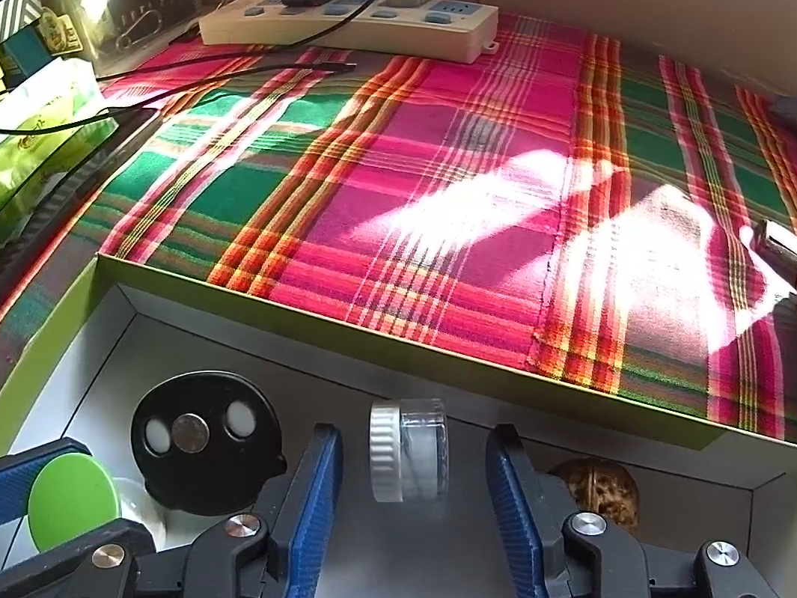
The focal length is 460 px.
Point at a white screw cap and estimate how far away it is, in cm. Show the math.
Pixel: (385, 453)
Opposite edges: (383, 401), (386, 501)
Apparent size = sqrt((386 - 383)**2 + (501 - 401)**2) = 100 px
Actual size ~ 2.5 cm
Depth = focal length * actual size / apparent size = 460 * 2.5 / 100 = 11.5 cm
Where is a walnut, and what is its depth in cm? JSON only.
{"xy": [601, 490], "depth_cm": 10.0}
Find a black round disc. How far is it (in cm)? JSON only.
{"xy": [208, 441], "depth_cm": 10.9}
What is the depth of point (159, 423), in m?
0.12
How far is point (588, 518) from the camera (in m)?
0.08
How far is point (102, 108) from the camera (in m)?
0.25
